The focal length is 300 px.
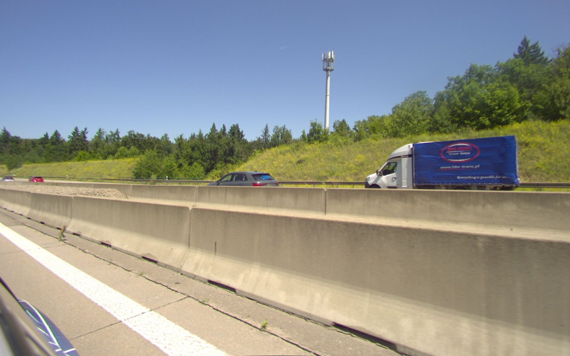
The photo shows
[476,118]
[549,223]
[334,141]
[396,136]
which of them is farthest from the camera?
[334,141]

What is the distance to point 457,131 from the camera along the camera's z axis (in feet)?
104

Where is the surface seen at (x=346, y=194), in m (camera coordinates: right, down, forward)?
(1.63, 0.41, 7.33)

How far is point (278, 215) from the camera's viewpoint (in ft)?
28.6

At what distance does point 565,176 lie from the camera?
39.0ft

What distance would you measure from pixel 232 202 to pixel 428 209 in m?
6.20

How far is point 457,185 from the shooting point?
1433 centimetres

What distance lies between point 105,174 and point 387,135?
6763 centimetres

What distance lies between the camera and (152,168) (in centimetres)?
6340

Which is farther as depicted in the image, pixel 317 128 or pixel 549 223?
pixel 317 128

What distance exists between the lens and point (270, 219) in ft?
28.8

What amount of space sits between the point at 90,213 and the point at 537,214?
945 cm

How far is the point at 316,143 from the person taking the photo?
41.8 meters

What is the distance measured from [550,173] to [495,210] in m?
9.94

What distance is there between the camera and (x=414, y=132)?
3285 cm

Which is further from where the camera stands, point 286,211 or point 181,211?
point 181,211

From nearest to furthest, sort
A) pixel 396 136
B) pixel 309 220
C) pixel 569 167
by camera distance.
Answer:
pixel 309 220
pixel 569 167
pixel 396 136

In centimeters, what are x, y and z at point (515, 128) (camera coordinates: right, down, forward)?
(2052, -416, 2582)

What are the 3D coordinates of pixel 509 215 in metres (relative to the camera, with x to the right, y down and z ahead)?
(4.08, 0.67, 5.29)

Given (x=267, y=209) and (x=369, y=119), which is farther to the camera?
(x=369, y=119)

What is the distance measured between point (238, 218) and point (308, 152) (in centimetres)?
3038

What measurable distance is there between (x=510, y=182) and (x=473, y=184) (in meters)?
1.40

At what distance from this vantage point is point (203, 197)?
11321mm
